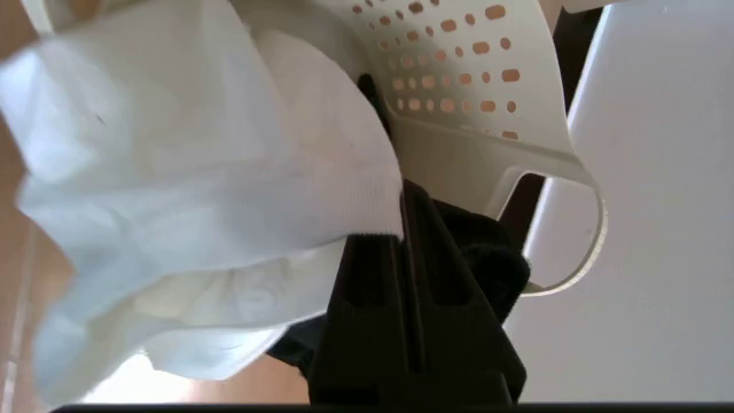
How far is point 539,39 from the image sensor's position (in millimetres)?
367

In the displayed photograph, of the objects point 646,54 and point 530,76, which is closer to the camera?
point 530,76

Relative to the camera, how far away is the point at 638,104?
2.137ft

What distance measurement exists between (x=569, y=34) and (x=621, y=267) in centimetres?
47.4

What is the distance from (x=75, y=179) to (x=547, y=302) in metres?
0.78

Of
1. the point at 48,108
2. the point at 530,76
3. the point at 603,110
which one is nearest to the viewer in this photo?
the point at 48,108

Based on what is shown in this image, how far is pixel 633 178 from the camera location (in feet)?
2.12

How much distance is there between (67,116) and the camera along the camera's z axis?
0.553 ft

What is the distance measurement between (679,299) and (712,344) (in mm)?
67

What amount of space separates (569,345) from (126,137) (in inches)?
30.53

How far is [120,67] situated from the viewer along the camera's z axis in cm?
17.6

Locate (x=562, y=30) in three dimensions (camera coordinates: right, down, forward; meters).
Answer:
(0.408, -0.371, 0.772)

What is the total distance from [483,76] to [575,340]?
535mm

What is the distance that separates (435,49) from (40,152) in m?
0.42

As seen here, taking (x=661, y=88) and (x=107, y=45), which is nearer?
(x=107, y=45)

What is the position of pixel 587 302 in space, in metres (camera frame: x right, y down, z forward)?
(0.405, 0.171, 0.681)

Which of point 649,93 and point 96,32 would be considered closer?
point 96,32

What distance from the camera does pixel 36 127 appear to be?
0.549ft

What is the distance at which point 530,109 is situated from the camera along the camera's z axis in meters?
0.41

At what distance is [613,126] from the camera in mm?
683

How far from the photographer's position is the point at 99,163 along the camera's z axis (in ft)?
0.58

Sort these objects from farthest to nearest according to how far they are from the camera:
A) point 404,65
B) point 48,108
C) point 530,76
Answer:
point 404,65 → point 530,76 → point 48,108

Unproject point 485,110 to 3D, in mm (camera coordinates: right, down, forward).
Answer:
(145, -119, 454)
